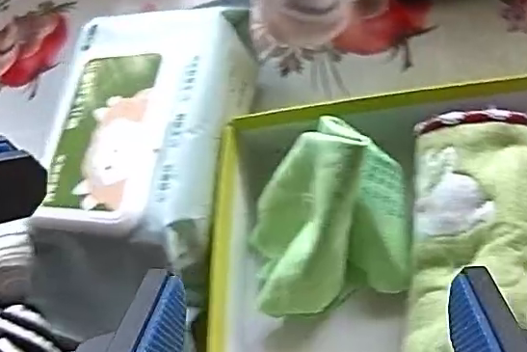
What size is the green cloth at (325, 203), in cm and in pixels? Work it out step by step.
Actual size ≈ 7.4 cm
Endpoints: (314, 131), (340, 301)
Apparent size = √((340 - 314)² + (301 - 131)²) = 172 px
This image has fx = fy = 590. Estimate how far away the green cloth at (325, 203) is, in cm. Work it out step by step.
Distance = focal length · actual size / apparent size = 590 · 7.4 / 172 = 25.4 cm
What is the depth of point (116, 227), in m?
0.230
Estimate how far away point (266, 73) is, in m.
0.329
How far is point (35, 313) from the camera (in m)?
0.249
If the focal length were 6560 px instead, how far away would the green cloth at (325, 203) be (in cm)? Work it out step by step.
Distance = focal length · actual size / apparent size = 6560 · 7.4 / 172 = 282.2 cm
